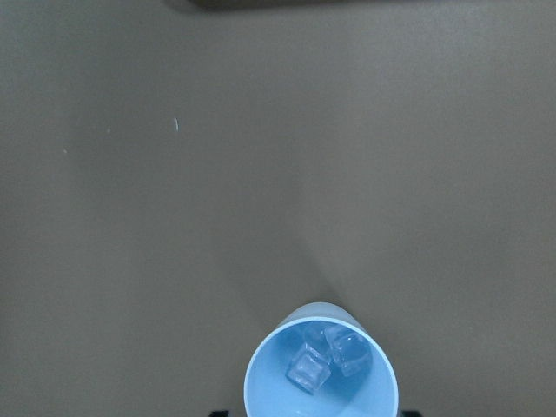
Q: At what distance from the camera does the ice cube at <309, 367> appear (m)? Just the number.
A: 0.272
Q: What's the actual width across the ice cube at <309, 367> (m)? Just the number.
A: 0.025
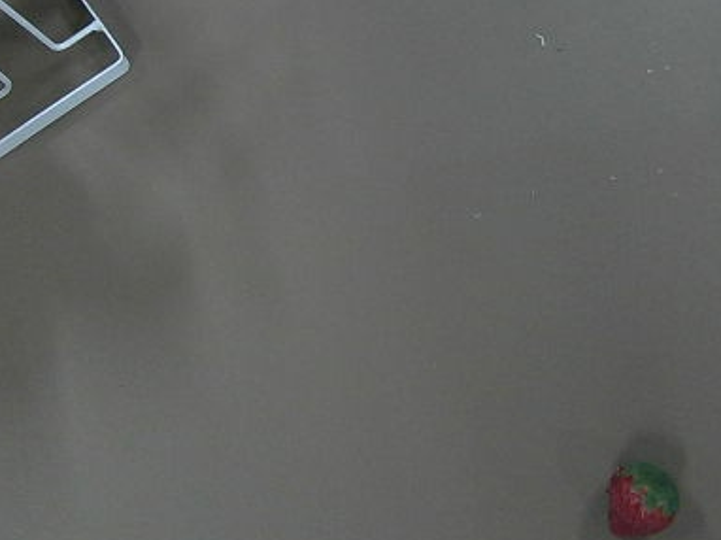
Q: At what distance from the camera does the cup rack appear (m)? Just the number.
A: 0.479
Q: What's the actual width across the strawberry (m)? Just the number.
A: 0.031
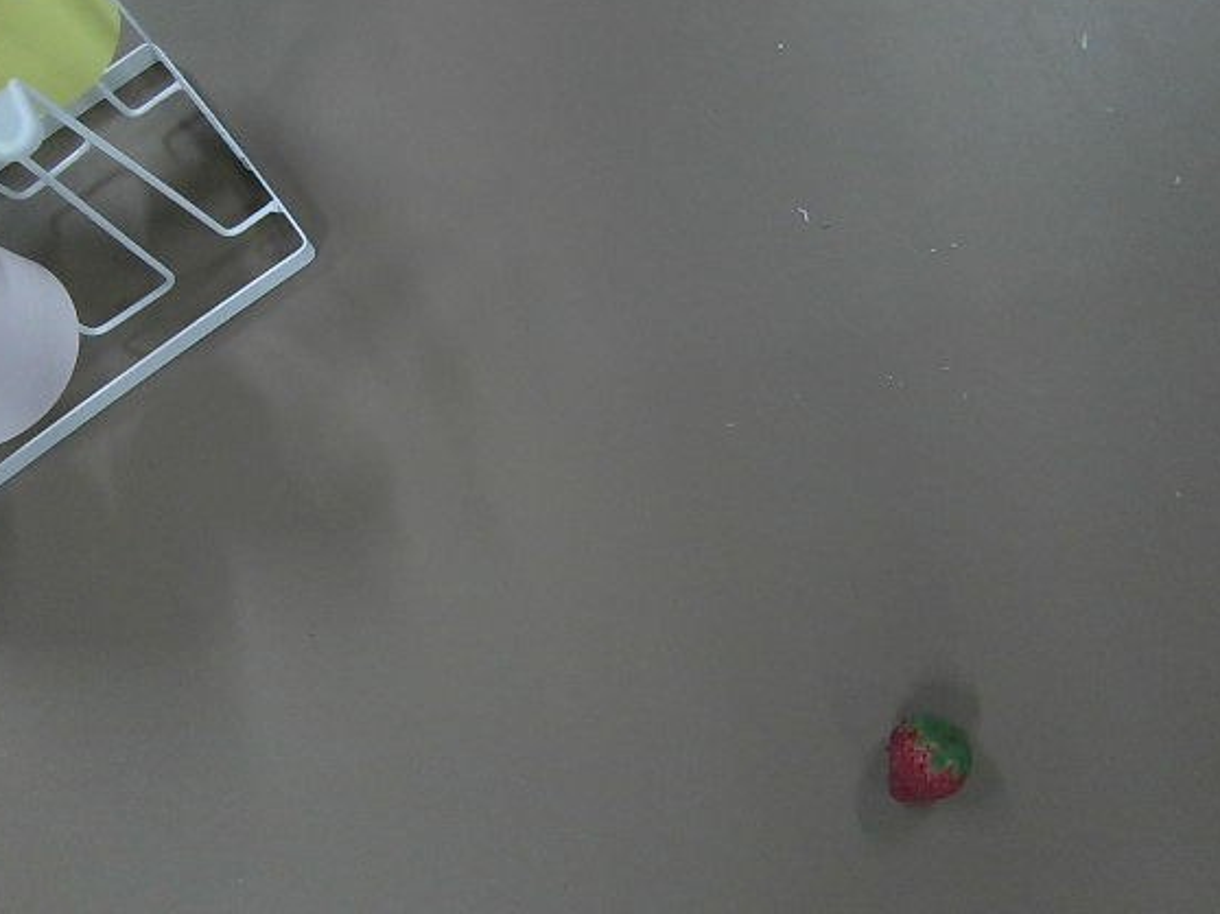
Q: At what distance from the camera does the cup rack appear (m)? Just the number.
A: 0.472
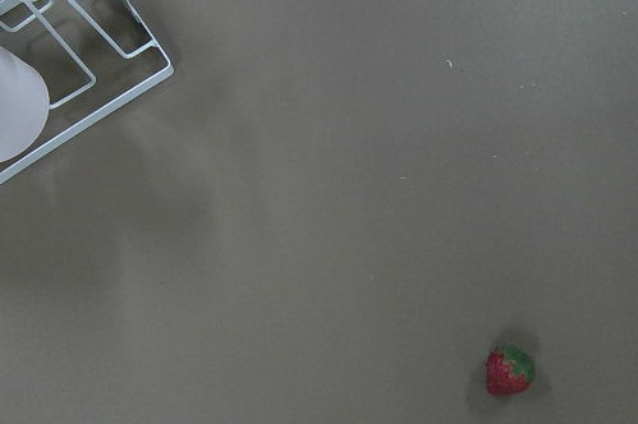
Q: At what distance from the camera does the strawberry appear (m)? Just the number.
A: 0.401
